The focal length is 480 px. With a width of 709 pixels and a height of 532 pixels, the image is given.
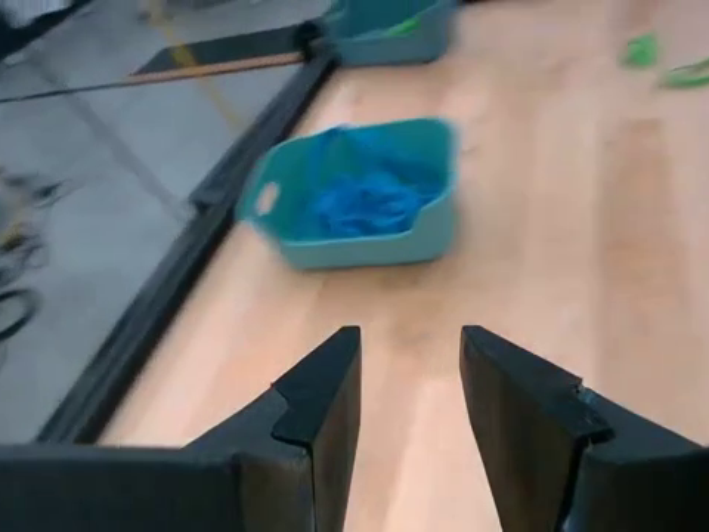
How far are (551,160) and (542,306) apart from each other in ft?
0.472

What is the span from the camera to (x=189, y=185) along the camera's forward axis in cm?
227.6

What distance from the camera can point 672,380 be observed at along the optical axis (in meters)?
0.239

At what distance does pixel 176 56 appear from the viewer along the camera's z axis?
11.628 feet

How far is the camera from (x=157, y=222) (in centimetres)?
215.0

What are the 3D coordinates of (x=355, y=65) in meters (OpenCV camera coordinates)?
(0.001, -0.244, 0.585)

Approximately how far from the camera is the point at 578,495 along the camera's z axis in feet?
0.197

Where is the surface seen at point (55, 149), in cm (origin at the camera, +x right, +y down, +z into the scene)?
(-186.7, -72.4, 304.1)

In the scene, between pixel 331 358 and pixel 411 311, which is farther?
pixel 411 311

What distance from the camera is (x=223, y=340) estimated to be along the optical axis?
0.353m

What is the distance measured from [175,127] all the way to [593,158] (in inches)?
109.23

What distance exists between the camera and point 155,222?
215.4 centimetres

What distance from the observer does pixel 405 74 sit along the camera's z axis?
540 millimetres

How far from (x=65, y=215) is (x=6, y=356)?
2.873ft

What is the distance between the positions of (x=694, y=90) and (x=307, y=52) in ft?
1.508

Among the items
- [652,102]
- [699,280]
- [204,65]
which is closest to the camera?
[699,280]

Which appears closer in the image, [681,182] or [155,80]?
[681,182]
